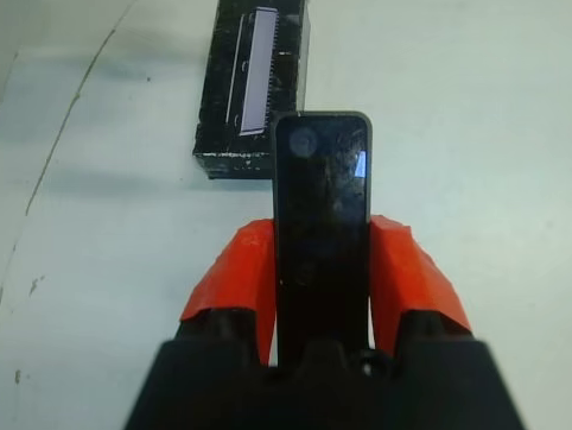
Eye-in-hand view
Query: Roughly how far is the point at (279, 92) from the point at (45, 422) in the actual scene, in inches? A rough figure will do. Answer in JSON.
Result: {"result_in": 8}
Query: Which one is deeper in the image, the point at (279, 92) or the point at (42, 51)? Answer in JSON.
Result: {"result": "point at (42, 51)"}
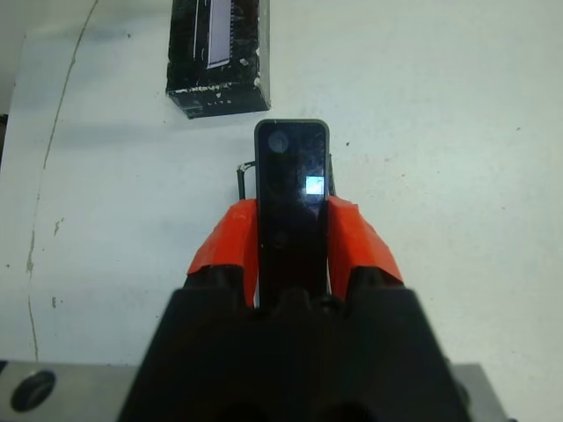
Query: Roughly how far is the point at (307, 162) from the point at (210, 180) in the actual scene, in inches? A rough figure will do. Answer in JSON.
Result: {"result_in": 3}
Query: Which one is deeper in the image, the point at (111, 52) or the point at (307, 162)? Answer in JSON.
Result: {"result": "point at (111, 52)"}
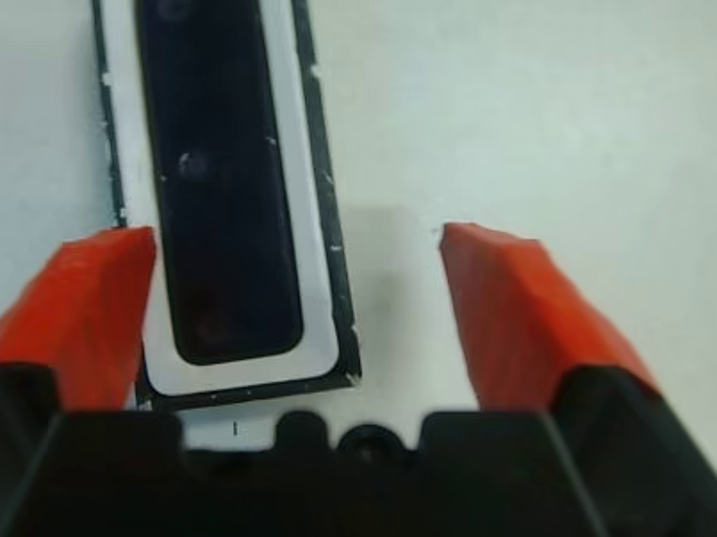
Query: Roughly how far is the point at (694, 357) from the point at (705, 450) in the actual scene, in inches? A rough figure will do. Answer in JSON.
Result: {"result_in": 1}
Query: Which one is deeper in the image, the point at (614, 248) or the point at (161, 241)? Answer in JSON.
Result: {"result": "point at (614, 248)"}
